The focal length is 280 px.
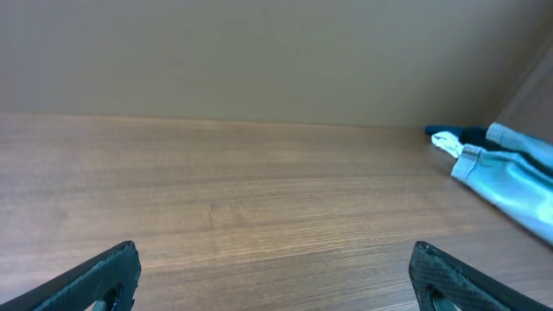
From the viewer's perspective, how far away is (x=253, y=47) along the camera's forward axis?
54.5cm

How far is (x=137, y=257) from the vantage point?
0.095 m

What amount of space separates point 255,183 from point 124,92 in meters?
0.309

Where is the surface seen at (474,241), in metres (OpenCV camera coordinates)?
(0.292, 0.126, 0.410)

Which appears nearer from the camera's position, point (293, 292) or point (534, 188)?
point (293, 292)

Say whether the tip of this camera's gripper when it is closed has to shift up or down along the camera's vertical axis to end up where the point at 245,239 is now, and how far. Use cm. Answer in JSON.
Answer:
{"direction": "down", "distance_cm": 6.5}

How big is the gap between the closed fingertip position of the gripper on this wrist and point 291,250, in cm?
24.8

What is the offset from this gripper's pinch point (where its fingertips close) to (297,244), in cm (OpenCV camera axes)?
(2.6, 7.4, 24.5)

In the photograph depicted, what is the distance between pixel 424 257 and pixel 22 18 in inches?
23.37

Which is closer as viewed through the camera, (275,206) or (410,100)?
(275,206)

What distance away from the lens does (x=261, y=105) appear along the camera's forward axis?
2.033ft

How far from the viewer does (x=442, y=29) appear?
0.650 m

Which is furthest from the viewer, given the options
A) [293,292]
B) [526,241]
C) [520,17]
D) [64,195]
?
[520,17]

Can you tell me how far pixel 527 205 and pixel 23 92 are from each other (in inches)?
34.30

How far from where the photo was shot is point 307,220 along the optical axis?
38.1cm

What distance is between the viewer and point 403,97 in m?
0.730

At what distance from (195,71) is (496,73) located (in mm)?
814

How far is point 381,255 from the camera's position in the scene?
0.350 m

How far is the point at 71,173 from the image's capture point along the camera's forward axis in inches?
14.81

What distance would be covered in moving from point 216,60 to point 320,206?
338 mm

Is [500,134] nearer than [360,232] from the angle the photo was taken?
No

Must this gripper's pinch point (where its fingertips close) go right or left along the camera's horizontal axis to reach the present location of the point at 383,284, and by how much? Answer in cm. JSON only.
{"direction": "right", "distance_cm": 12.0}

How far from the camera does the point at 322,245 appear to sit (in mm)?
346

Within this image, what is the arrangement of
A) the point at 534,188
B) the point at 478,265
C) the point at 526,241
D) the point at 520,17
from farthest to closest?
the point at 520,17
the point at 534,188
the point at 526,241
the point at 478,265

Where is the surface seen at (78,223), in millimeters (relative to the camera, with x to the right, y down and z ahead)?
(-220, 74, 307)

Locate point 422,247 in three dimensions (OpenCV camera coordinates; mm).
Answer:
(46, 29, 88)

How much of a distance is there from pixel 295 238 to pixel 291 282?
63 millimetres
